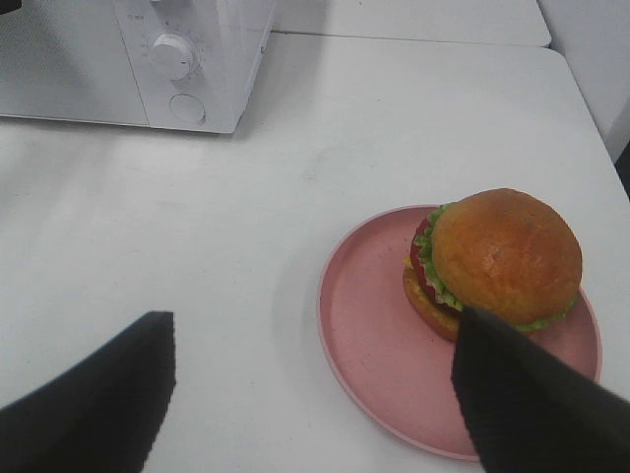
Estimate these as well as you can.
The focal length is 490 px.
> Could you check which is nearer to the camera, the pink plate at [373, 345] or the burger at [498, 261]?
The burger.
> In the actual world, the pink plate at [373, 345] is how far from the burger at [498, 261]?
4.9 inches.
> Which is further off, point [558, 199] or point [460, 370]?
Point [558, 199].
